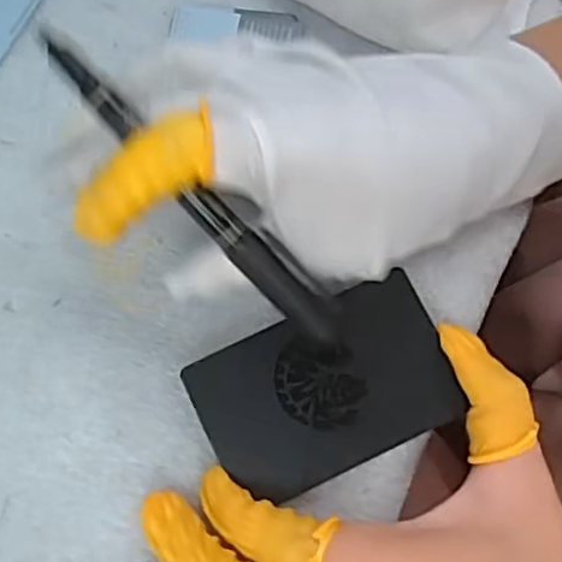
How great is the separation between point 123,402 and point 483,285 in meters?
0.141

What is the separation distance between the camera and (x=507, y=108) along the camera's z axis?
9.06 inches

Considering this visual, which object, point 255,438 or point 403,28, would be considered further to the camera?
point 403,28

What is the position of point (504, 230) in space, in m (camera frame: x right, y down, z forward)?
(0.084, -0.019, 0.278)

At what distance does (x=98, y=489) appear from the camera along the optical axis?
234mm

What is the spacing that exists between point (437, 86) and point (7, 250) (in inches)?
6.52

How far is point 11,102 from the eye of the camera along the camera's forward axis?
0.284m

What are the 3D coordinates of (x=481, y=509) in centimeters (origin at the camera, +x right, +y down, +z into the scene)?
(6.1, 7.0, 22.4)

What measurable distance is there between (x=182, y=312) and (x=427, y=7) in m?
0.151

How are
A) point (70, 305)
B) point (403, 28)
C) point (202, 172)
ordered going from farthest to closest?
point (403, 28), point (70, 305), point (202, 172)

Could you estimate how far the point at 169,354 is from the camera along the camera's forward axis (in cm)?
25.3

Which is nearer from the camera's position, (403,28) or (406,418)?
(406,418)

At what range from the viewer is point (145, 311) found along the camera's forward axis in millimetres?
258

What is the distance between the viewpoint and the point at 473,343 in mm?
244

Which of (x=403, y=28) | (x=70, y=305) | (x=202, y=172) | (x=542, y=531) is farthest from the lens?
(x=403, y=28)

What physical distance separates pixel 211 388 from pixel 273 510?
0.149 feet

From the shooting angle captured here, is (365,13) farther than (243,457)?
Yes

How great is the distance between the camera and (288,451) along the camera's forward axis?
0.237 metres

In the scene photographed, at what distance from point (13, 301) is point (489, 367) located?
0.555ft

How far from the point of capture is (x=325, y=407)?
0.241 metres

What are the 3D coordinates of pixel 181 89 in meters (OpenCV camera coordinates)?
(-0.032, -0.061, 0.221)

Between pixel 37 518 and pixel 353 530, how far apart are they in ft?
0.339

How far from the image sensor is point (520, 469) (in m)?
0.230
